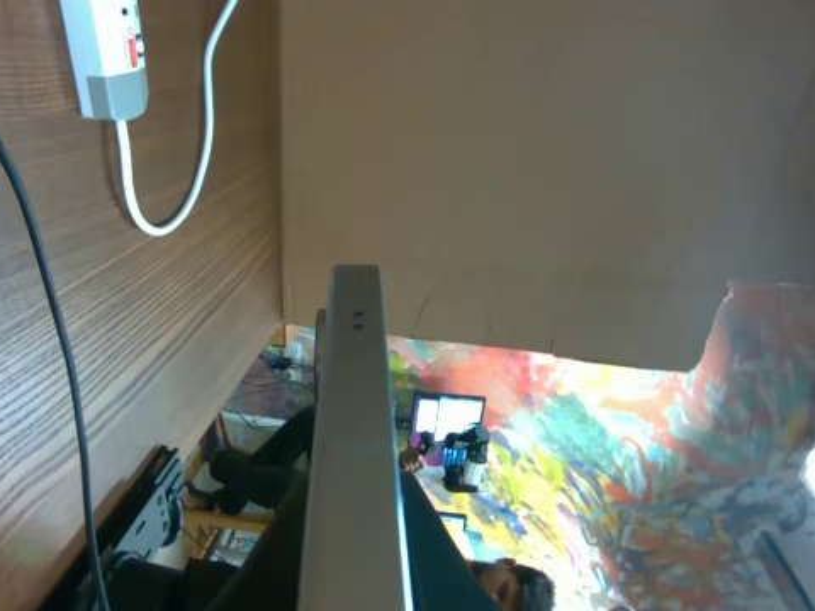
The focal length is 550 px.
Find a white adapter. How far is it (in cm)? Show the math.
Pixel: (106, 51)
Edges: (72, 63), (142, 54)
Span in pixels = sqrt((142 - 72)^2 + (63 - 54)^2) = 71 px
Actual span: about 5.0 cm
Depth = focal length * actual span / span in pixels = 550 * 5.0 / 71 = 38.7 cm
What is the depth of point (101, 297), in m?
0.439
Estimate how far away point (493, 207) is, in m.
0.773
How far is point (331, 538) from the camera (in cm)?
7.0
